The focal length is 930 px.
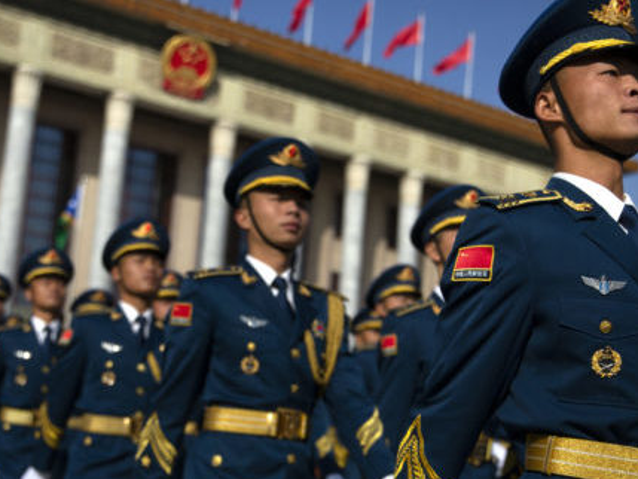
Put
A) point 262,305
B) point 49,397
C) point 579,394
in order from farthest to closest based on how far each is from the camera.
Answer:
point 49,397
point 262,305
point 579,394

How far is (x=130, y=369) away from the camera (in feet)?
21.2

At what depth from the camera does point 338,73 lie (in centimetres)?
3254

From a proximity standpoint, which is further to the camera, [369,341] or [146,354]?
[369,341]

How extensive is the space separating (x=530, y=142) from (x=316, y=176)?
34.7 m

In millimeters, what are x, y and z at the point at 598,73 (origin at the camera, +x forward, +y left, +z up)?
(2468, -745, 442)

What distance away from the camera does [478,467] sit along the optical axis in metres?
4.81

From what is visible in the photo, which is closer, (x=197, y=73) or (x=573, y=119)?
(x=573, y=119)

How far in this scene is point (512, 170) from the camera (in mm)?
37741

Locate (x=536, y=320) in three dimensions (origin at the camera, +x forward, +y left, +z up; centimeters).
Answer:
(225, -53, -20)

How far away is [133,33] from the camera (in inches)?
1146

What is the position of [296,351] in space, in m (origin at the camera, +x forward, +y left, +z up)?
(4.43, 0.11, -0.54)

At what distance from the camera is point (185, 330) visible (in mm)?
4340

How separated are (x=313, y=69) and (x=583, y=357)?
100 ft

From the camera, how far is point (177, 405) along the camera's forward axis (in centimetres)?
425

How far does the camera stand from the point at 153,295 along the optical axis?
22.4 feet

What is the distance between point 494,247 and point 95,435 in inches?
182

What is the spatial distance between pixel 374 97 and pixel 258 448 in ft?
99.8

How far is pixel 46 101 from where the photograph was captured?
30.4m

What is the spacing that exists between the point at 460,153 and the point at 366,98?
4990mm

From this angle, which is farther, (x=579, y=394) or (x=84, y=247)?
(x=84, y=247)

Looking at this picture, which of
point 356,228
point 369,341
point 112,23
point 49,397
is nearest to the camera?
point 49,397

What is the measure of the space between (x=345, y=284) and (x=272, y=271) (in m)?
29.4
